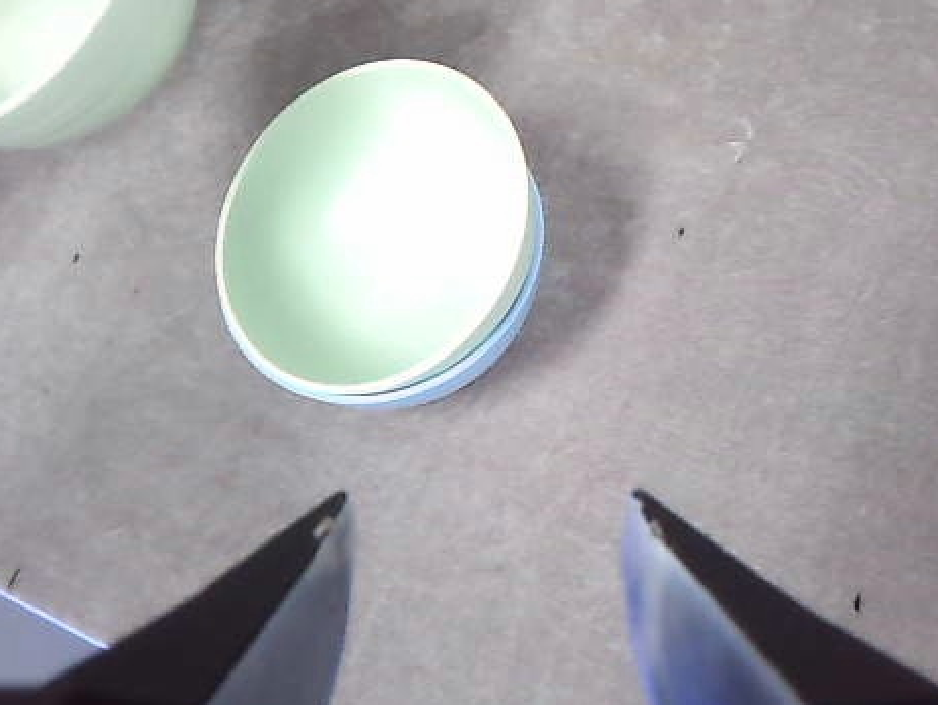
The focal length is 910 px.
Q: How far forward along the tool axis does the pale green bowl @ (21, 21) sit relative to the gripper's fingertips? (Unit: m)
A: 0.334
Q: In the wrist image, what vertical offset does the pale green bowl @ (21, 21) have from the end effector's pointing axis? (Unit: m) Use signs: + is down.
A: -0.055
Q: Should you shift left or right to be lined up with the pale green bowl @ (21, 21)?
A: left
